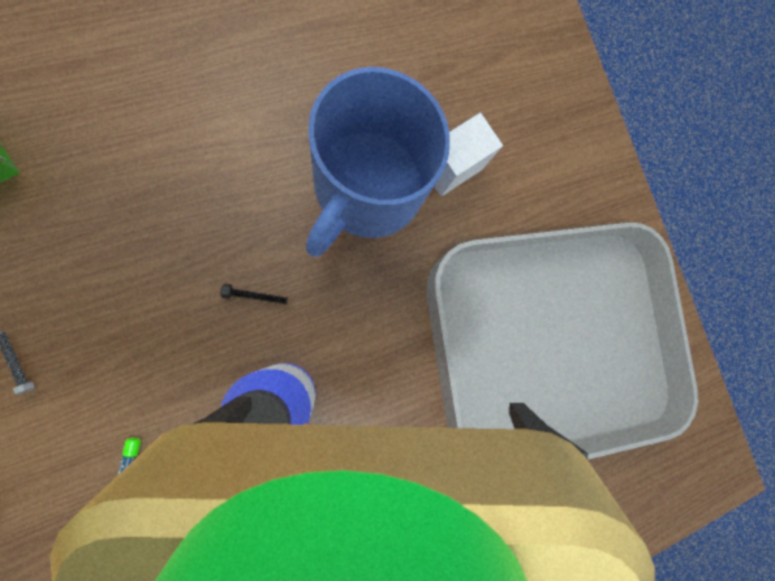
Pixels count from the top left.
gripper lateral delta to the bolt near x=229, y=292	left by 11.5 cm
measured depth of the bottle	19.8 cm
fingertips to the mug	left by 1.7 cm / up by 11.5 cm / forward by 18.9 cm
the tray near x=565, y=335 distance to camera	33.4 cm
the bolt near x=13, y=364 or the block near x=468, y=153 closer to end-of-arm tool	the block
the bolt near x=229, y=292 approach depth from the fingertips	12.9 cm
